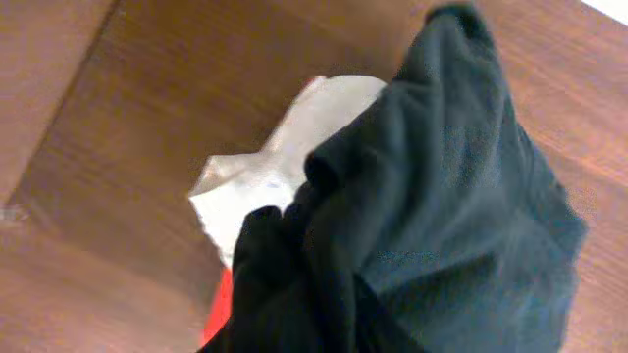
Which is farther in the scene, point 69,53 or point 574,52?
point 574,52

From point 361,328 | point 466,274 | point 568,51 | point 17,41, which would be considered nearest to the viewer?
point 361,328

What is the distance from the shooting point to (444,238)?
184mm

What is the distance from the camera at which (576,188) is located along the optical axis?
0.315 m

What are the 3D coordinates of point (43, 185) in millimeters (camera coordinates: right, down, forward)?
(-243, 8, 283)

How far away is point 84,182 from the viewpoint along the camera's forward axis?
0.285 meters

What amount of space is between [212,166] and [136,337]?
0.186m

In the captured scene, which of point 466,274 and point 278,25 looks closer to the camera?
point 466,274

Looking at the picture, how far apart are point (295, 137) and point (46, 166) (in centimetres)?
23.0

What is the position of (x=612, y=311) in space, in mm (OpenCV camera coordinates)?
(295, 133, 313)

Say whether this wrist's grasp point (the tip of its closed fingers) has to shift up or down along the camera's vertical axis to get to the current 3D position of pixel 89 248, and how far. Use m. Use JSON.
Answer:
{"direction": "down", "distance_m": 0.031}

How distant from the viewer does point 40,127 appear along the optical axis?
0.282 metres

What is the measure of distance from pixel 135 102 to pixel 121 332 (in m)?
0.209

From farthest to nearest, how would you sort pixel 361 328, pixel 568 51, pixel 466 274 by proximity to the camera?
pixel 568 51
pixel 466 274
pixel 361 328

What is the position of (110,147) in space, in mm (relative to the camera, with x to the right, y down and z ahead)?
(-186, -27, 287)

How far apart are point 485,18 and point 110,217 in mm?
404

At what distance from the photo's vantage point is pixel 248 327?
63mm

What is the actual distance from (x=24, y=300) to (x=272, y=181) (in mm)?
256

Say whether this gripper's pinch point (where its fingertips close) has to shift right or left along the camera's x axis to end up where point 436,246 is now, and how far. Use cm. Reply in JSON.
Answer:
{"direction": "right", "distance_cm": 6.9}

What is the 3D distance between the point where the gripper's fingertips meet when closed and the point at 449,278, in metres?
0.120

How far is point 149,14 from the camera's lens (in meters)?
0.293

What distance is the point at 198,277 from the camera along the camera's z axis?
288 mm

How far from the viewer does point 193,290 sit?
0.288 metres

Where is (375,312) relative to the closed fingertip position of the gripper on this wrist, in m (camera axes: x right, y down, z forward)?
(0.014, -0.005, -0.027)

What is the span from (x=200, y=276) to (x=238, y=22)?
0.238 m

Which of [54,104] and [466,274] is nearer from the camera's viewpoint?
[466,274]

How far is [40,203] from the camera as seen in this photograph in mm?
282
